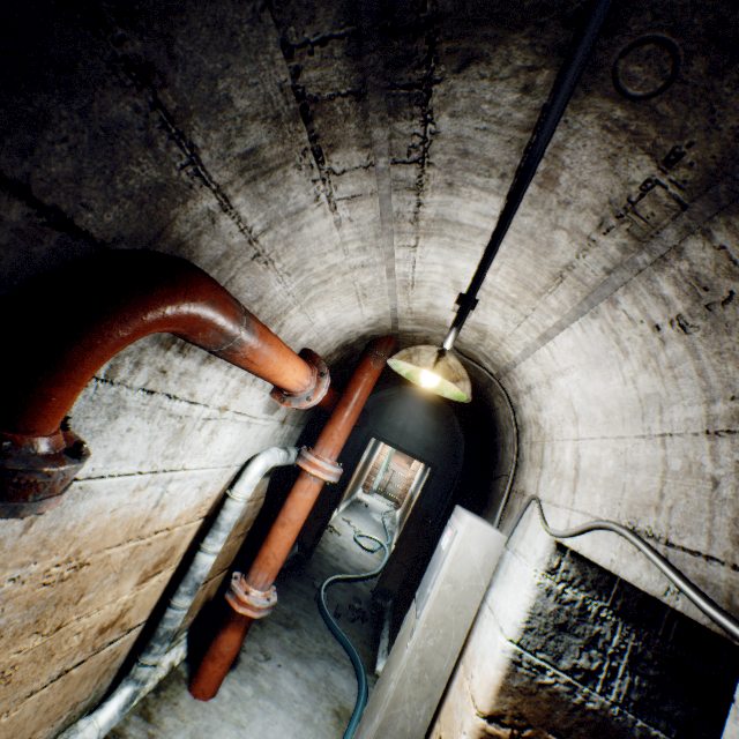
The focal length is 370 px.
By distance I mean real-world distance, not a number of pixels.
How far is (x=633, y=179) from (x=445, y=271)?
3.26ft

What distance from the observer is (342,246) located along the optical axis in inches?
64.7

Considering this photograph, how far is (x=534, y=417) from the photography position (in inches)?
91.1

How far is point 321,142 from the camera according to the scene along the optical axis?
1.10 meters

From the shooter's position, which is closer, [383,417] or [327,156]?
[327,156]

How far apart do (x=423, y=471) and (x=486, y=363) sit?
381 inches

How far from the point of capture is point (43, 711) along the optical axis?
160 cm

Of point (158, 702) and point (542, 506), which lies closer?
point (542, 506)

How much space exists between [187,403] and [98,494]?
0.44 metres

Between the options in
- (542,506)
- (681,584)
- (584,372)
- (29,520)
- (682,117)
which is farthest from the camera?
(542,506)

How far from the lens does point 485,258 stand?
43.5 inches

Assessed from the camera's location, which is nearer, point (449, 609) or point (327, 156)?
point (327, 156)

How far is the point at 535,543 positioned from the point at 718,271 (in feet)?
5.01

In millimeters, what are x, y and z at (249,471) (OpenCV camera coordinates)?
(-735, 628, 2271)

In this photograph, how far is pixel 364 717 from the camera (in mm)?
2387

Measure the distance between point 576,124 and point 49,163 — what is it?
1.18 meters

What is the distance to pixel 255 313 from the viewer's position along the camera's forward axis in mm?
1661

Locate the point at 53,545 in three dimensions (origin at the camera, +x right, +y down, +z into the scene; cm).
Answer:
(-105, 59, 123)

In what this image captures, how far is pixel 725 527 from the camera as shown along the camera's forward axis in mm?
895

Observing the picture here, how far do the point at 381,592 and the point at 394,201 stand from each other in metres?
5.79

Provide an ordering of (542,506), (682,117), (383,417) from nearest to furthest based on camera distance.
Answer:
(682,117)
(542,506)
(383,417)

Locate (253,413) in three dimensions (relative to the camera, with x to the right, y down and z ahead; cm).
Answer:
(-70, 27, 222)

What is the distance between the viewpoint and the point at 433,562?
2.47 m
